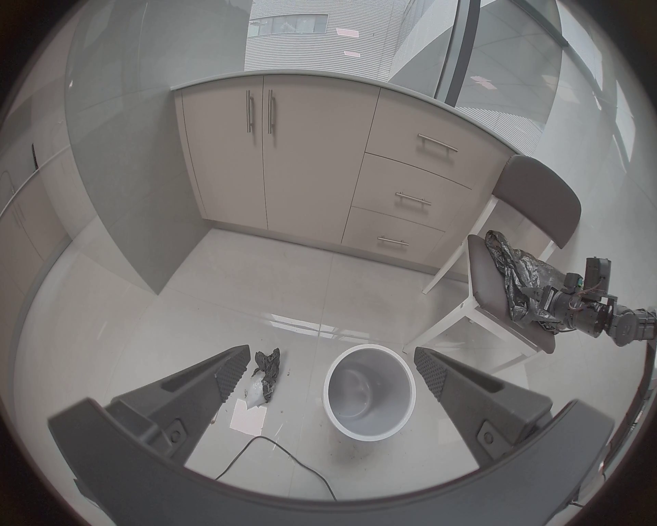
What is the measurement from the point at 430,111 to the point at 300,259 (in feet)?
2.726

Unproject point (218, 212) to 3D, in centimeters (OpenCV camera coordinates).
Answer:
(-57.1, -26.5, 81.4)

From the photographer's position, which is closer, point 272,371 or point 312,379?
point 272,371

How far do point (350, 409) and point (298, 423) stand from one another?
0.180 metres

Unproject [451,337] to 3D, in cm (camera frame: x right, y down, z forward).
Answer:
(60.6, 36.4, 72.3)

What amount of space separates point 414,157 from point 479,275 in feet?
1.423

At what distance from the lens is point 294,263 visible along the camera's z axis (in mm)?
891

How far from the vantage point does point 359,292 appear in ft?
2.731

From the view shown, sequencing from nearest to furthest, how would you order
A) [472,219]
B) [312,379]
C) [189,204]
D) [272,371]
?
[272,371], [312,379], [472,219], [189,204]

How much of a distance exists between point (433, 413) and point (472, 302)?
1.635 ft

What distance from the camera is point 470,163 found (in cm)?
47.6

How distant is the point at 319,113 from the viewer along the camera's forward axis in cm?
46.6

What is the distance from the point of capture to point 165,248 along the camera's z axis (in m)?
0.638

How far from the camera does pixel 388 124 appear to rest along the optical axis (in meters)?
0.459

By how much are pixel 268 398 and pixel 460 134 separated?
3.499ft

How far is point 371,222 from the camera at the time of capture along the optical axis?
749 mm

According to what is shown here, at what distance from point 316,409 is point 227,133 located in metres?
1.039

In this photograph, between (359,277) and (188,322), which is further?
(359,277)

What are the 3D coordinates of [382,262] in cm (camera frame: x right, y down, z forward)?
(31.2, -0.6, 99.7)

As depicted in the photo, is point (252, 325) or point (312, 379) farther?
point (252, 325)

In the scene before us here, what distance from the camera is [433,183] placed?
1.871 feet

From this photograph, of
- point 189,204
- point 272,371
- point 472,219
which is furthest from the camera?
point 189,204

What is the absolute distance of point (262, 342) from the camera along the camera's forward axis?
0.608 metres
